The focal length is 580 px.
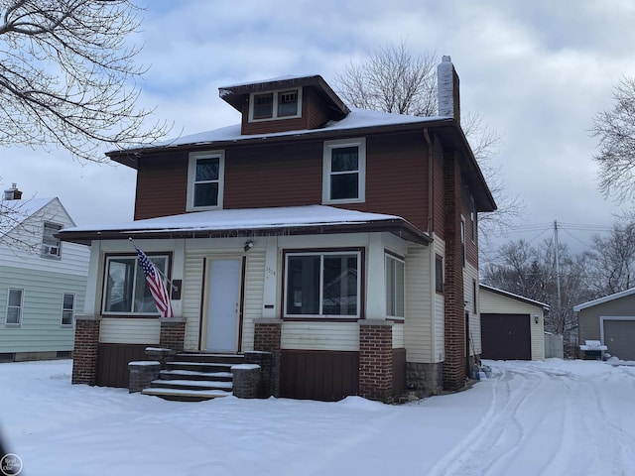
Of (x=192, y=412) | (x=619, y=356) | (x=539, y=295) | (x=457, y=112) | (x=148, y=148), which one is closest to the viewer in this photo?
(x=192, y=412)

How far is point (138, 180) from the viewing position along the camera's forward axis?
15438 mm

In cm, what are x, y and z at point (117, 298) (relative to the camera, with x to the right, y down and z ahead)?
(-459, 140, 1327)

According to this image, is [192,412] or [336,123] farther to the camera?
[336,123]

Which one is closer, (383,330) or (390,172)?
(383,330)

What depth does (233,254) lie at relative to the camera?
41.7 feet

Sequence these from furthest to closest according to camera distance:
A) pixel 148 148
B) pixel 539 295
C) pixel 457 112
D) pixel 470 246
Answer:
pixel 539 295
pixel 470 246
pixel 457 112
pixel 148 148

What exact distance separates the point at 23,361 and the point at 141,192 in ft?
30.5

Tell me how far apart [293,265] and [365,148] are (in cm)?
337

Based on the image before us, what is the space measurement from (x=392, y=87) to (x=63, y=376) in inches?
832

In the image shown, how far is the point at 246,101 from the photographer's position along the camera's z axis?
15070mm

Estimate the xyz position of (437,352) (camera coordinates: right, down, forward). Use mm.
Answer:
(2647, 2538, 12789)

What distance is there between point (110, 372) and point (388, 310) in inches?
249

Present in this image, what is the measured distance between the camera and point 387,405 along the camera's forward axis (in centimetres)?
1057

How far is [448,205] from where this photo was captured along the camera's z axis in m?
14.3

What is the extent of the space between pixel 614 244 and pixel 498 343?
100.0ft

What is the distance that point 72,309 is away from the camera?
22672 mm

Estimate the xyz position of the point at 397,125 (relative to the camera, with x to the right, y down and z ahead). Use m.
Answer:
(1.74, -2.45, 12.59)

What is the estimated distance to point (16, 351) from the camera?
2005 centimetres

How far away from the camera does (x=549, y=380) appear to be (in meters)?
16.5

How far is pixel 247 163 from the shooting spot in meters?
14.4

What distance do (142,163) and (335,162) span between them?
540 cm

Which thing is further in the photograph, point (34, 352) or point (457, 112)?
point (34, 352)
